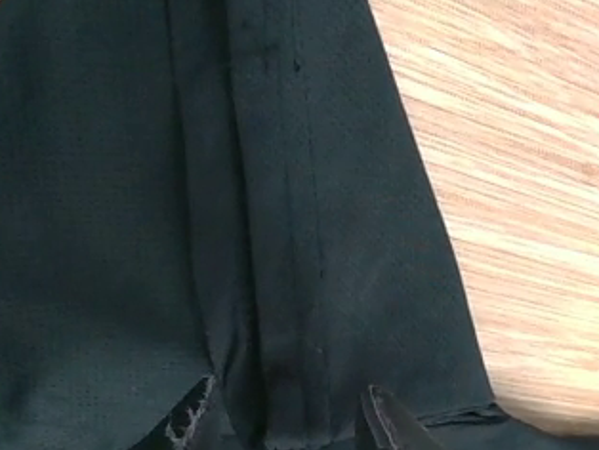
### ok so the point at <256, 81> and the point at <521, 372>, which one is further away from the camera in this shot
the point at <521, 372>

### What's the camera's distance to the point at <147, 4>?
about 0.145 m

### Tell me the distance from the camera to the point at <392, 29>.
about 0.164 m

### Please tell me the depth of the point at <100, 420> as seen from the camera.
about 0.161 m

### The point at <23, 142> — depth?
about 0.143 m

